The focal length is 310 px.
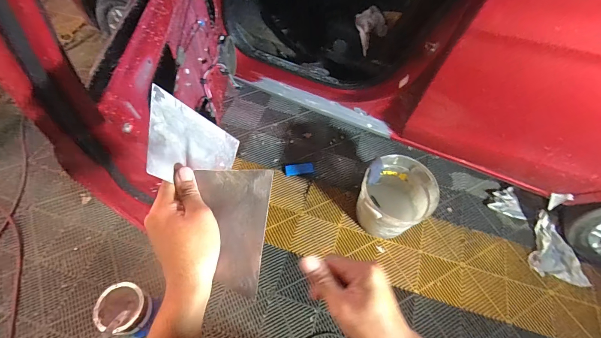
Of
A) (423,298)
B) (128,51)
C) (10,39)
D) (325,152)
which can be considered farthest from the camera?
(325,152)

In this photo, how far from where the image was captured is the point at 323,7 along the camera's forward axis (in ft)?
4.38

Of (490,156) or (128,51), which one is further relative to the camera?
(490,156)

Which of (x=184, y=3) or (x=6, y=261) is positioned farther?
(x=6, y=261)

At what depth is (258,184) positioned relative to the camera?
13.22 inches

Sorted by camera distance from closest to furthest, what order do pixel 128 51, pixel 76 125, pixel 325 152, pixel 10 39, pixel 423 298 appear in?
pixel 10 39
pixel 76 125
pixel 128 51
pixel 423 298
pixel 325 152

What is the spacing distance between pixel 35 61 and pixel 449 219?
158.8cm

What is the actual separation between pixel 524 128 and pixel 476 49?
13.68 inches

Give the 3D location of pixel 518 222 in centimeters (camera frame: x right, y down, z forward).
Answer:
(103.1, 25.5, 148.0)

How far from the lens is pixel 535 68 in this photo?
1030 mm

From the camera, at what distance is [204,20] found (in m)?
1.04

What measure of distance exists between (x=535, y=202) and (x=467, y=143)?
423 millimetres

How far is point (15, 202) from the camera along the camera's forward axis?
53.04 inches

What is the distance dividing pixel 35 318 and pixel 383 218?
1376 mm

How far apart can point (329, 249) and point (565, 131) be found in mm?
973

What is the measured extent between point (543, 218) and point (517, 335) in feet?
1.71

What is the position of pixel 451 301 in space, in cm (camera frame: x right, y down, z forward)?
(64.1, 56.2, 132.4)

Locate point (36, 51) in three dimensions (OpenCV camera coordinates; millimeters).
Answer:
(-295, -131, 349)

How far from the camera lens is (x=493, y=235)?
1471 millimetres

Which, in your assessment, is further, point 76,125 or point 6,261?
point 6,261

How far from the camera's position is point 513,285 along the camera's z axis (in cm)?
133.8

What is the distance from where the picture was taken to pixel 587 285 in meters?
1.34

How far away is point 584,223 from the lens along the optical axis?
4.226 feet
